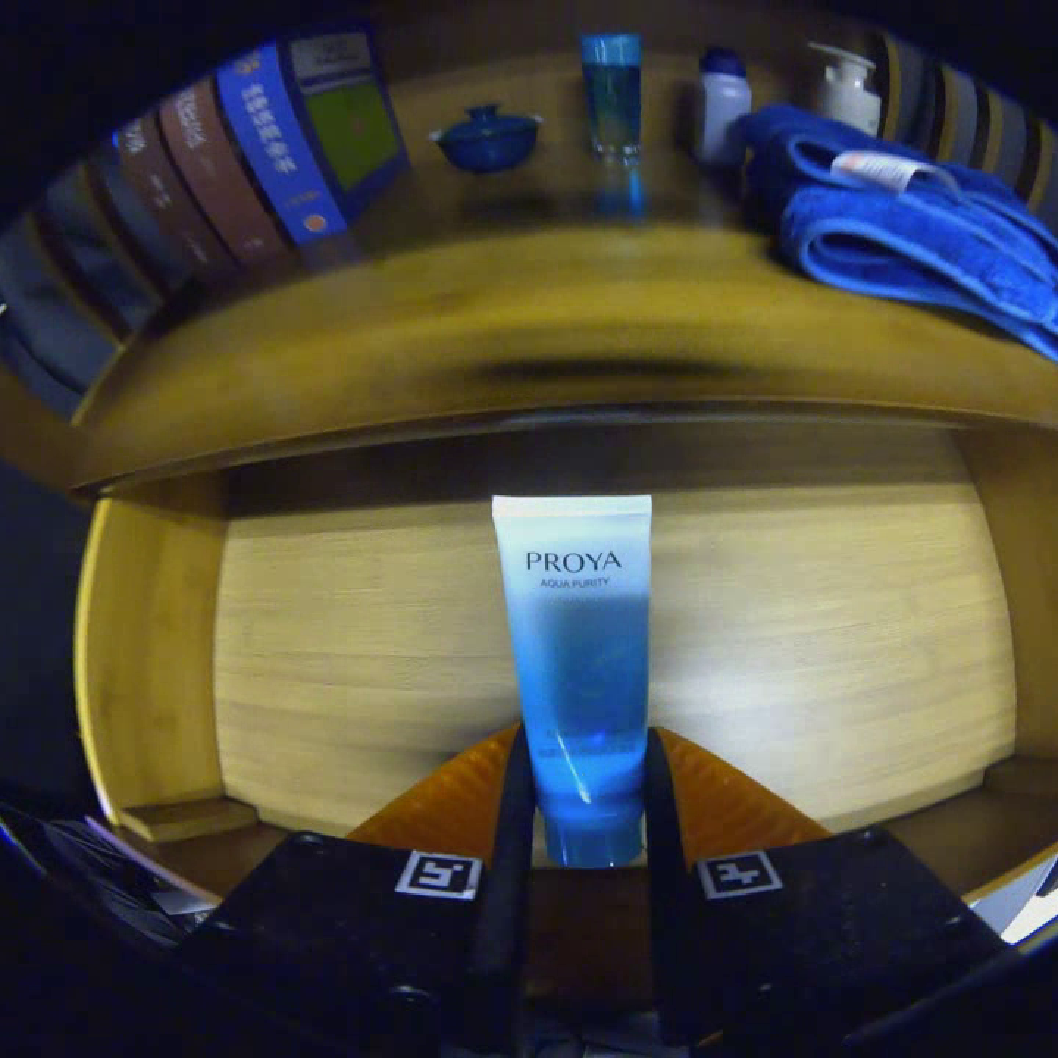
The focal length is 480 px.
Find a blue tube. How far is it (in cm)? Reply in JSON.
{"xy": [572, 538], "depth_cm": 10.1}
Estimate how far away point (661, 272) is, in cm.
15.7
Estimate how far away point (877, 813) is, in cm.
18.3
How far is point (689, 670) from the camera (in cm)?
22.3
